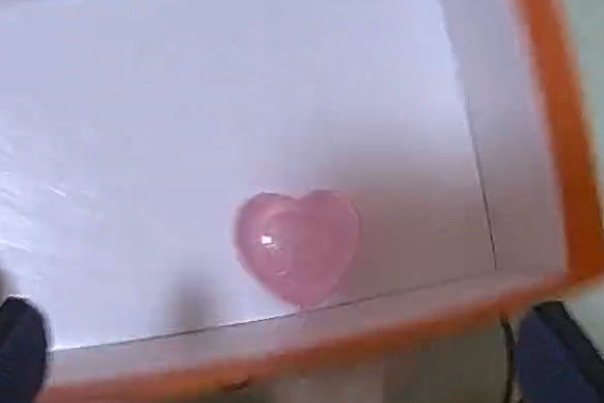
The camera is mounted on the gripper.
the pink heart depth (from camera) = 0.19 m
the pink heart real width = 0.04 m
